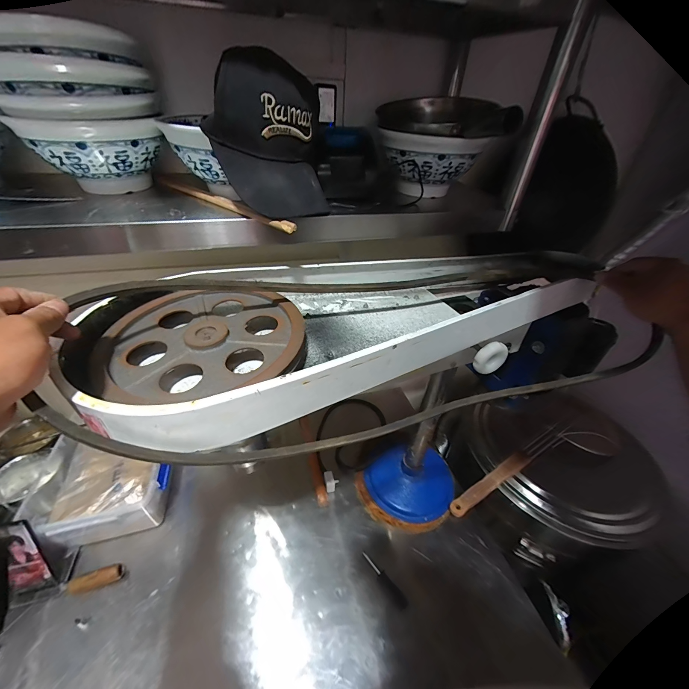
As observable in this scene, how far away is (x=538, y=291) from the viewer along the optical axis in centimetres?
44.4

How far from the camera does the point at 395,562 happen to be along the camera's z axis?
66.2 cm

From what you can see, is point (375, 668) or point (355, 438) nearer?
point (355, 438)

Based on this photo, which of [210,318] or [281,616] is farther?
[281,616]

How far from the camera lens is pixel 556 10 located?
43.0 centimetres

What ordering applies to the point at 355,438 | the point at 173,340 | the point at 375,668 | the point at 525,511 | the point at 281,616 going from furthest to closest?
the point at 525,511 → the point at 281,616 → the point at 375,668 → the point at 173,340 → the point at 355,438

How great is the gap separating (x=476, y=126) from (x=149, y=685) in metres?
1.106

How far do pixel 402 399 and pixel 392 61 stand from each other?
3.048 ft

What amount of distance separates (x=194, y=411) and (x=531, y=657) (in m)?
0.760

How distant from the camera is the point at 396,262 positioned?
0.514 meters

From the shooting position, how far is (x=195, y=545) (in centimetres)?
68.5

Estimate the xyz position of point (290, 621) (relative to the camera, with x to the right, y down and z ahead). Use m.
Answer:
(-0.108, 0.549, 0.592)

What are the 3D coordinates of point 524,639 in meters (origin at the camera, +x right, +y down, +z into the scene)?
(0.343, 0.564, 0.569)

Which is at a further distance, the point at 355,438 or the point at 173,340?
the point at 173,340

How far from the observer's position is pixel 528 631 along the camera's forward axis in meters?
0.580

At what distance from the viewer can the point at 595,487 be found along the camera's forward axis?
31.57 inches

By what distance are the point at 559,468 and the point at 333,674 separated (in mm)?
740

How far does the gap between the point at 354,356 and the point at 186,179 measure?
1.597 feet

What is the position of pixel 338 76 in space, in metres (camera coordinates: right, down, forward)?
(-0.011, -0.530, 0.588)

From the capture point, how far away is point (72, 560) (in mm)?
644

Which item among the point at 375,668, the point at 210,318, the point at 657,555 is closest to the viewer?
the point at 210,318

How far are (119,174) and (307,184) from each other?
300 mm

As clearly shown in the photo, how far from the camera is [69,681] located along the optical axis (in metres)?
0.514
